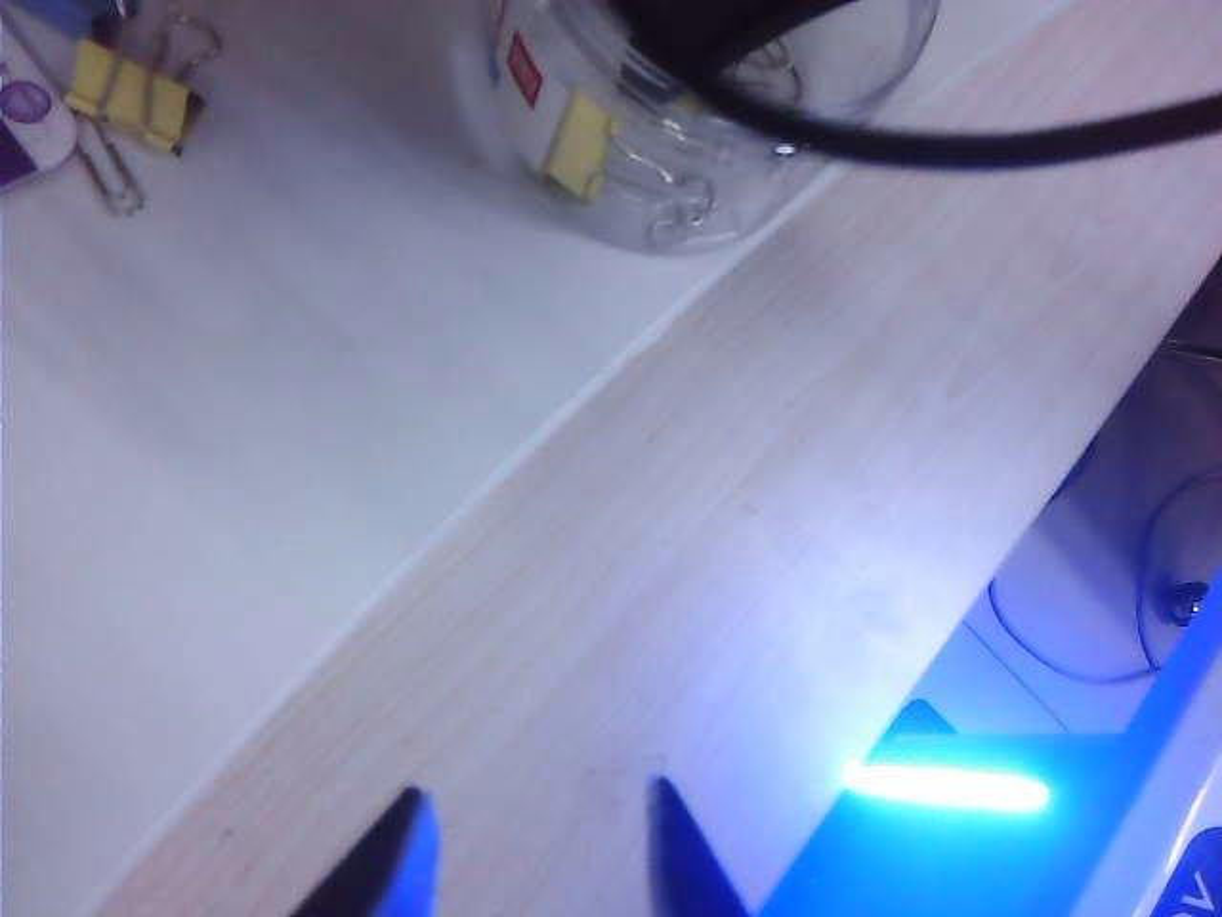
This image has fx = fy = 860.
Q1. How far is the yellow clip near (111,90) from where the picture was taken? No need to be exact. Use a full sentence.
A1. The yellow clip near (111,90) appears at a camera distance of 20 cm.

